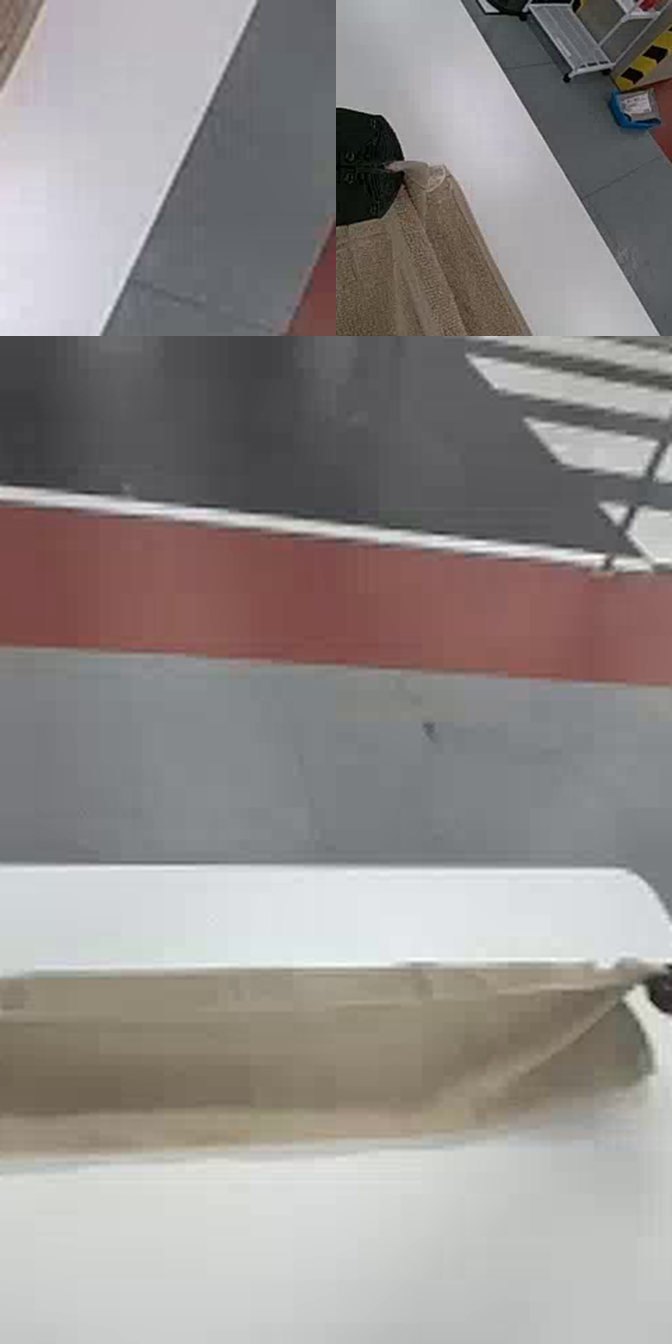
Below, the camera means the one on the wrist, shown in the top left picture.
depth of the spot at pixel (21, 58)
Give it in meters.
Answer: 0.338 m.
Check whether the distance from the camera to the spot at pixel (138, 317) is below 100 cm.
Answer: No.
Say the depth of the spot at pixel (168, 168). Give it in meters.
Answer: 0.426 m.
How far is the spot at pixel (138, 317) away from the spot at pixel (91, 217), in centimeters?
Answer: 130.0 cm.
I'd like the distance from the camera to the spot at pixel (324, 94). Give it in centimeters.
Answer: 193.3 cm.
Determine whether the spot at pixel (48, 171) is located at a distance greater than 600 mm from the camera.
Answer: No.
